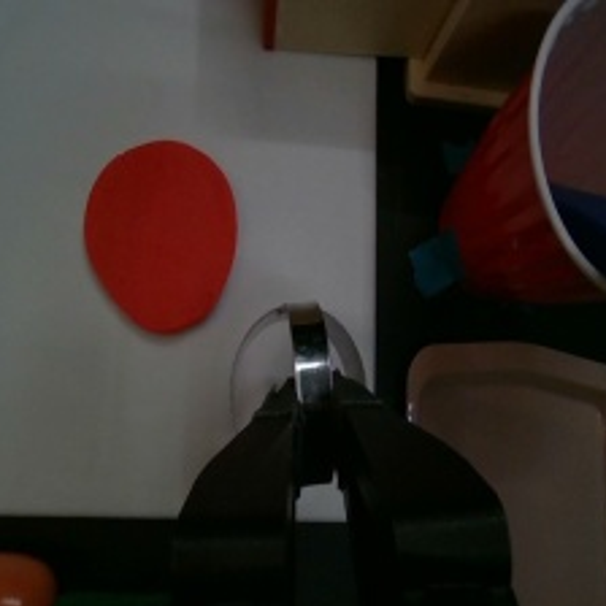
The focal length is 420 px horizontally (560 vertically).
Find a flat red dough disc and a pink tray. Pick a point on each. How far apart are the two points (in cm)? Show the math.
Flat red dough disc: at (160, 236), depth ≈ 21.8 cm
Pink tray: at (526, 447), depth ≈ 24.0 cm
Difference in the image plane ≈ 21.9 cm
Depth difference = 24.0 - 21.8 = 2.2 cm
Distance = sqrt(difference in the image plane^2 + depth difference^2) = sqrt(21.9^2 + 2.2^2) = 22.0 cm
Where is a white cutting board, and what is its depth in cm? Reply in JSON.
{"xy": [58, 407], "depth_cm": 21.3}
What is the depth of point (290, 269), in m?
0.231
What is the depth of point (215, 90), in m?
0.237
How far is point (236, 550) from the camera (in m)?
0.071
